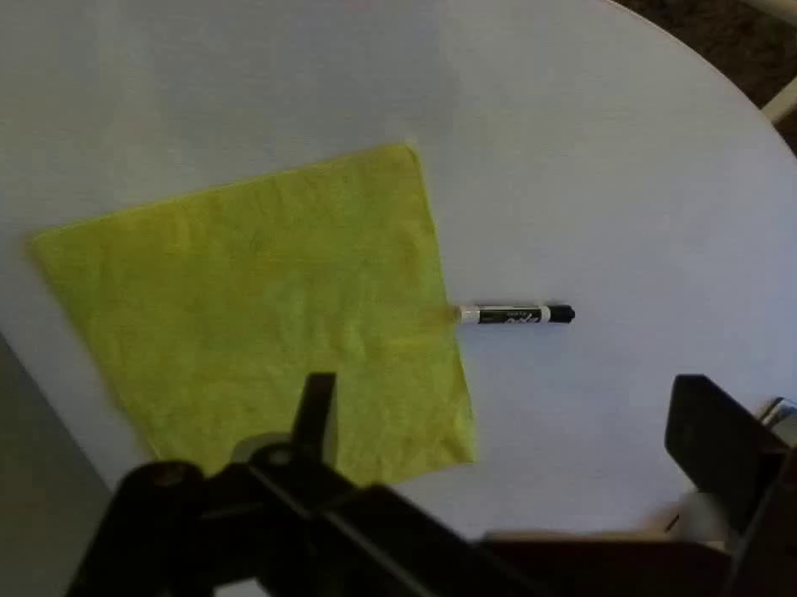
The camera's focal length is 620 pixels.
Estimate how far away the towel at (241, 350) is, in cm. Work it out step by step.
True size: about 32.4 cm
Endpoints: (106, 384), (447, 300)
Size in the image = sqrt((447 - 106)^2 + (384 - 300)^2) = 351 px
Distance from the camera = focal length * true size / size in the image = 620 * 32.4 / 351 = 57.2 cm
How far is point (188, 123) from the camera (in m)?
0.48
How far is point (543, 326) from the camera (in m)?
0.63
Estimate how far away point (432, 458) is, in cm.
68.2
